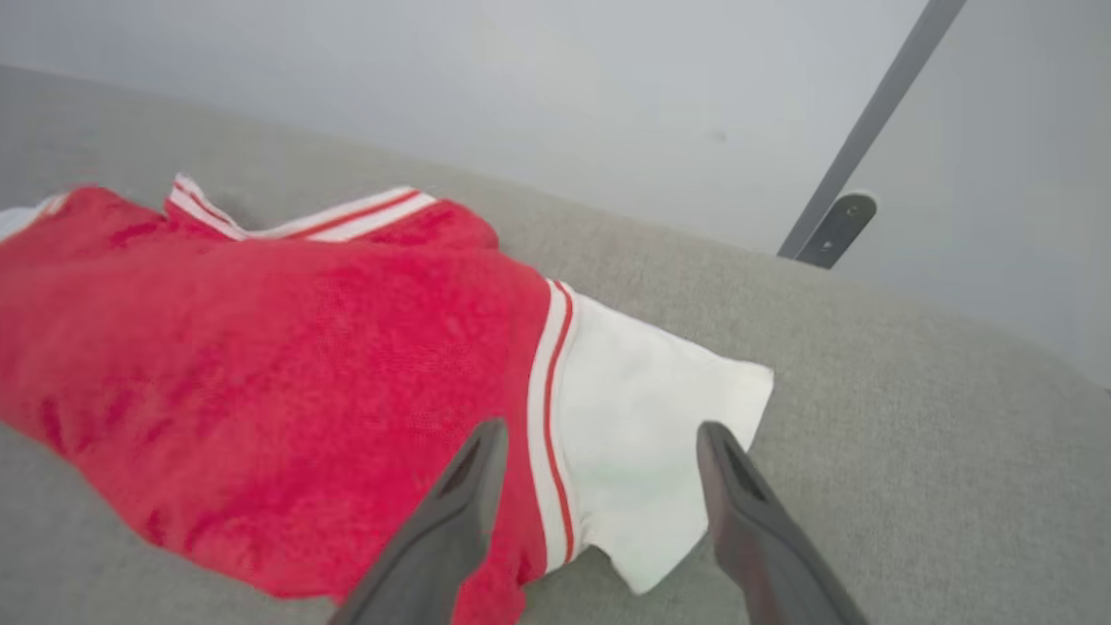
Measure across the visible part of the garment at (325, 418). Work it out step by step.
True size ≈ 17.8 cm
Endpoints: (258, 587), (417, 192)
Size in pixels = √((417 − 258)² + (587 − 192)²) = 426 px
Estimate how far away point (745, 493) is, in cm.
8.4
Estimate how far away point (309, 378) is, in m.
0.176
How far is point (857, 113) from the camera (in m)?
0.400
